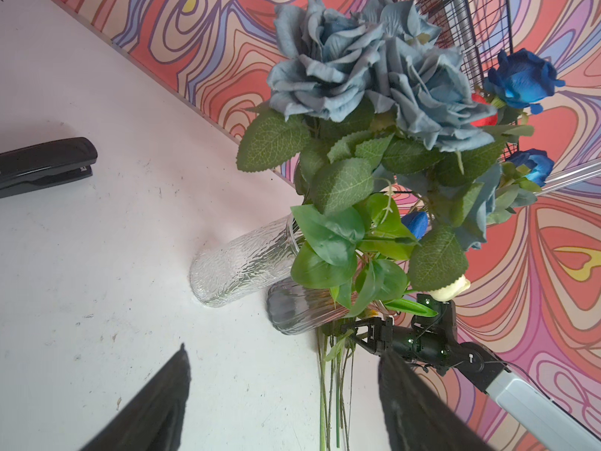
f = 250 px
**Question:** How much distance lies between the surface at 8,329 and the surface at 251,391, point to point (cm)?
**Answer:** It comes to 30.2 cm.

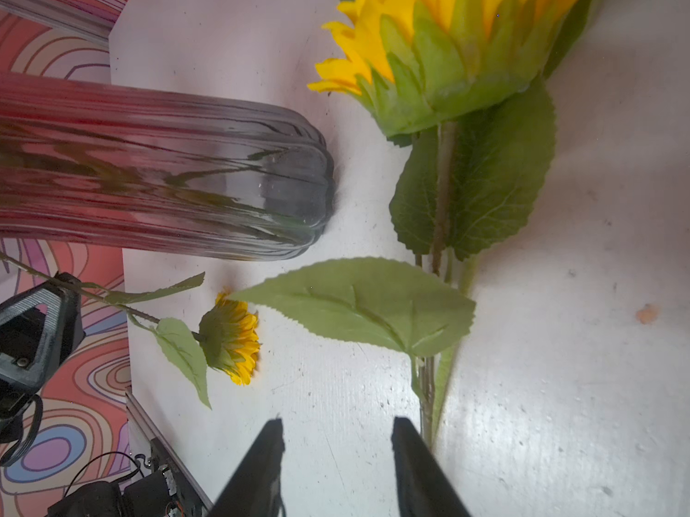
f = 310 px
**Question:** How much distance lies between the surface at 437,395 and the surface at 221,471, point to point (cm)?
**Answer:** It comes to 34.9 cm.

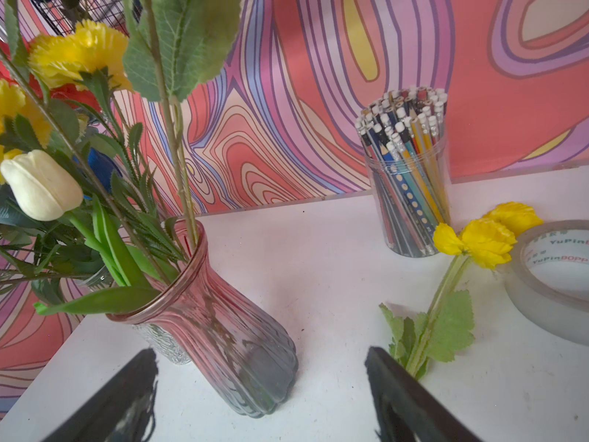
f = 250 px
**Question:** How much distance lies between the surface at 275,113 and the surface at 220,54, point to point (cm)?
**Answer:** It comes to 39.1 cm.

